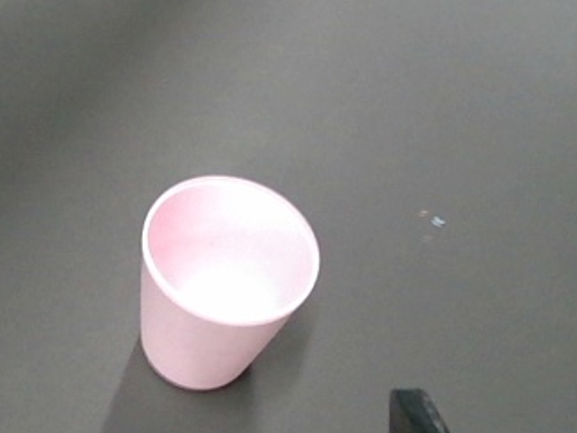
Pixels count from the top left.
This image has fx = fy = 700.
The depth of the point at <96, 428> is 31.3 centimetres.
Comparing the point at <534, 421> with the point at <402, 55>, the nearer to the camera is the point at <534, 421>.
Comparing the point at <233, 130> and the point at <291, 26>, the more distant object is the point at <291, 26>.
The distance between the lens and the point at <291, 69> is 52.4 centimetres.
